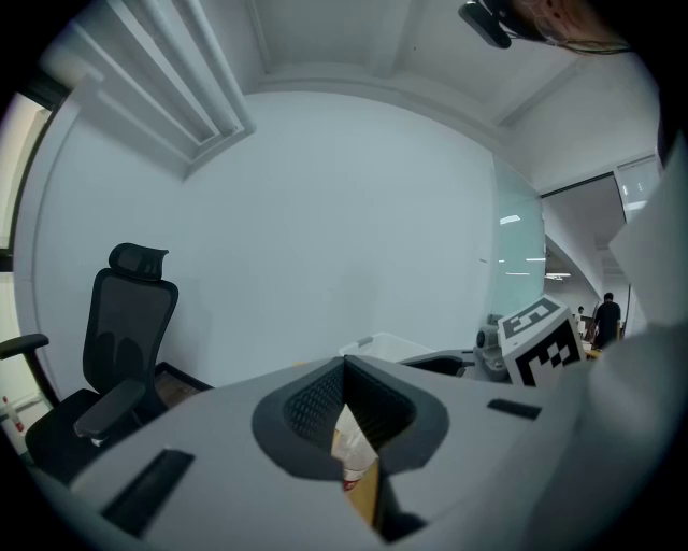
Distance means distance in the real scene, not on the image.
measured distance the point at (256,262) to the point at (381,203)	0.822 m
the point at (274,159) camera distance	0.876 m
the point at (245,352) camera range	0.895 m
